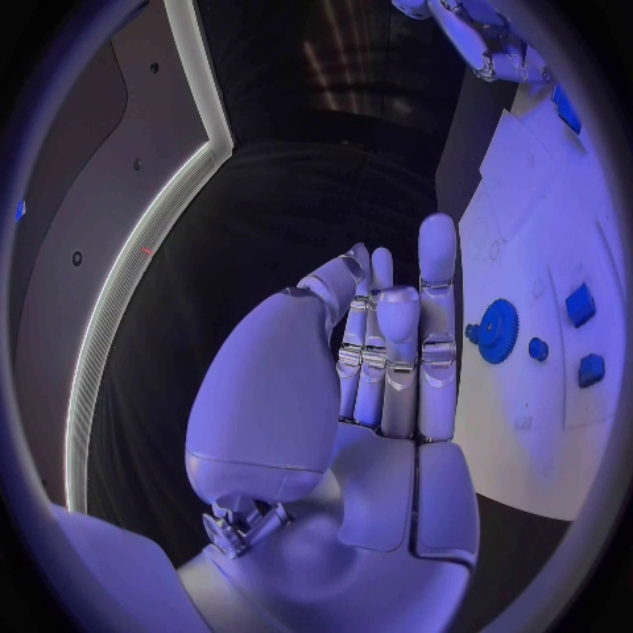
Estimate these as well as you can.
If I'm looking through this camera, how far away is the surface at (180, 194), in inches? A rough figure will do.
39 in
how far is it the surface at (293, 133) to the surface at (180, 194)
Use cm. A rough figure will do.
90 cm
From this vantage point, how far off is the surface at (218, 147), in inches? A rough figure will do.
43 in
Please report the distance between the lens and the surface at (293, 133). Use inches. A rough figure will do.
39 in
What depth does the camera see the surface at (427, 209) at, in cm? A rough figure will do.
72 cm
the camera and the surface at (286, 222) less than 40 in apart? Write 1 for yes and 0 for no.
1
